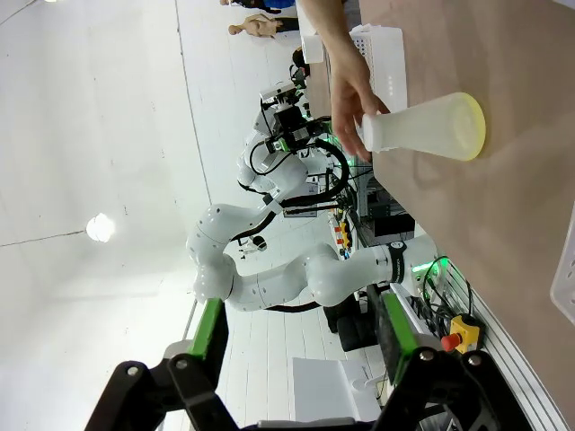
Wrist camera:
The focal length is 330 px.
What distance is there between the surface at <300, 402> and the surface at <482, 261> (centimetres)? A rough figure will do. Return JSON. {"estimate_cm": 102}
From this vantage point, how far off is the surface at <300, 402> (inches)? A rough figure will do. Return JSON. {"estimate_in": 46}
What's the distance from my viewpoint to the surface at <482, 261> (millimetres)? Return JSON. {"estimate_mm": 444}
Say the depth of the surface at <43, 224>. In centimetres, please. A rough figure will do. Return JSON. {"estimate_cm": 342}
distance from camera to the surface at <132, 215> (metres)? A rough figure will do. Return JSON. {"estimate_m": 4.26}
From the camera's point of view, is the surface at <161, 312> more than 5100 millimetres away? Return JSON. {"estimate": false}
